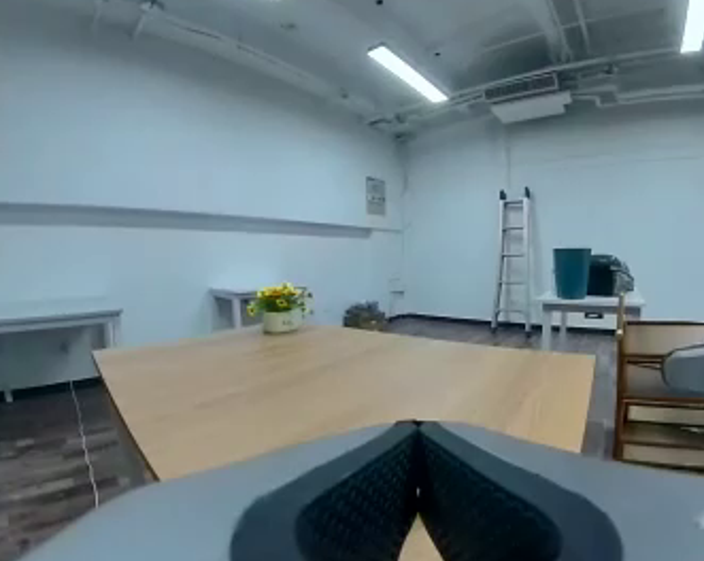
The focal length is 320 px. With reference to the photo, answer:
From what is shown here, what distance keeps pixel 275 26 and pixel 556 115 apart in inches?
136.38

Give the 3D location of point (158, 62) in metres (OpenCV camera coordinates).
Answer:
(-1.779, -1.857, 2.348)

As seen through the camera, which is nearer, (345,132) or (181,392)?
(181,392)

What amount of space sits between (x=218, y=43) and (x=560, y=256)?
334.1 centimetres

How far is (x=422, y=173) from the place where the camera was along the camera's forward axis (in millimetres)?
4713

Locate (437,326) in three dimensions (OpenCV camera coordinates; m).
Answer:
(1.155, 0.641, 4.274)

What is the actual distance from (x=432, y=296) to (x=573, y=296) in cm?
312.0

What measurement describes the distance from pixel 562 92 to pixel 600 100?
20.51 inches

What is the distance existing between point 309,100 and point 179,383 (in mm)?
3771

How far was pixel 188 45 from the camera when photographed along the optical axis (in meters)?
2.498

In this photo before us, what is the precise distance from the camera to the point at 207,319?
297.6 centimetres

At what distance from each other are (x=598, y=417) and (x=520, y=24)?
362.0 centimetres

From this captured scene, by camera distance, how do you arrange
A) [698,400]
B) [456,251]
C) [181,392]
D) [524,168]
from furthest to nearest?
[456,251] > [524,168] > [698,400] > [181,392]

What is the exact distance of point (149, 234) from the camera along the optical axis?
257.7cm

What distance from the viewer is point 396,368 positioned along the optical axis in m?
0.710

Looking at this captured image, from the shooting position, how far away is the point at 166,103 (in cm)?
247.8

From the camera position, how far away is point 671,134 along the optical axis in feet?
7.610

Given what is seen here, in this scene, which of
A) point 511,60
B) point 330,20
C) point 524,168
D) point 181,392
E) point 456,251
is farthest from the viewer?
point 456,251

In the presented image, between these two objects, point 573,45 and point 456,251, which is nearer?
point 573,45

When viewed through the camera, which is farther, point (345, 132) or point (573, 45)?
point (345, 132)

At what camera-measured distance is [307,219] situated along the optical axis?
371.8 cm

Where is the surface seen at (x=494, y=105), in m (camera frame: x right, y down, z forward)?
(1.629, -2.104, 3.230)

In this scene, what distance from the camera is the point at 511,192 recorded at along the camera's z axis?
12.296 feet
